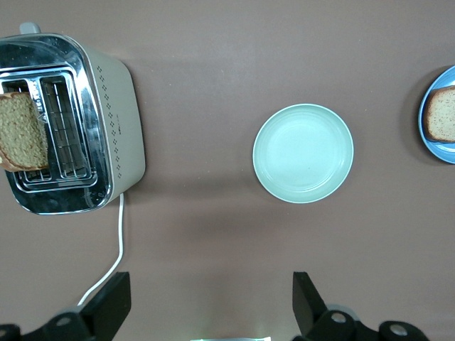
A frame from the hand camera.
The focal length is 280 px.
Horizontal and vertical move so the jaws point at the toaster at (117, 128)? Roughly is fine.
0.17 m left / 0.11 m up
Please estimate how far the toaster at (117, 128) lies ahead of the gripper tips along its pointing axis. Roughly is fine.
0.28 m
